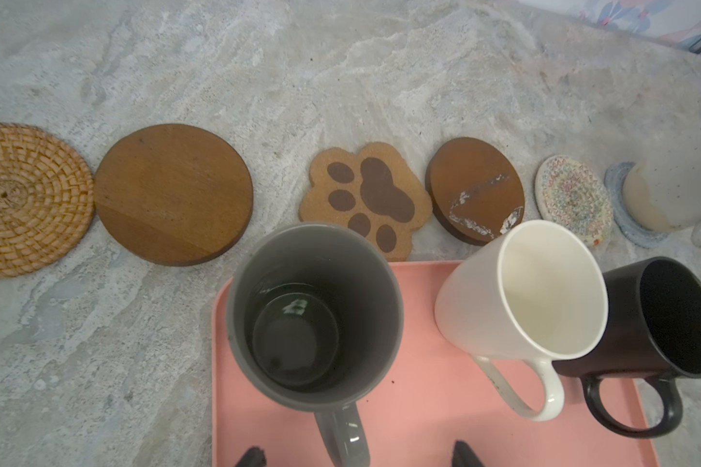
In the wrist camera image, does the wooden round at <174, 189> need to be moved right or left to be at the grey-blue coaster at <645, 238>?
right
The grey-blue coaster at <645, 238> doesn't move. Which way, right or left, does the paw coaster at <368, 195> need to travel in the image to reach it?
right
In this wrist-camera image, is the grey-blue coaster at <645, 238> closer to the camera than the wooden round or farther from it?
farther
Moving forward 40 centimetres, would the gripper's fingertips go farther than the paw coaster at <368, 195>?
Yep
